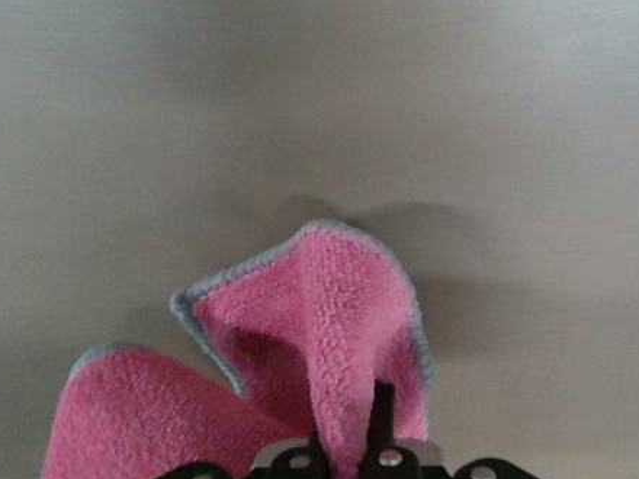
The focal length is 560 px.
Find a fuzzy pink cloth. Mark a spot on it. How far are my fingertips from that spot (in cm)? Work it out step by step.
Where the fingertips would meet: at (360, 411), depth ≈ 16.4 cm
Fuzzy pink cloth: at (314, 320), depth ≈ 14.2 cm
Forward = object depth - fingertip depth = 14.2 - 16.4 = -2.2 cm
Right of the fingertips ≈ -1.0 cm
Down from the fingertips ≈ -3.1 cm
Total distance = sqrt(forward^2 + right^2 + down^2) = sqrt((-2.2)^2 + (-1.0)^2 + (-3.1)^2) = 3.9 cm
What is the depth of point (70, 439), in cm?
14.8
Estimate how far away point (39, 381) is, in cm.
20.4
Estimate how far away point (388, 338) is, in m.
0.157
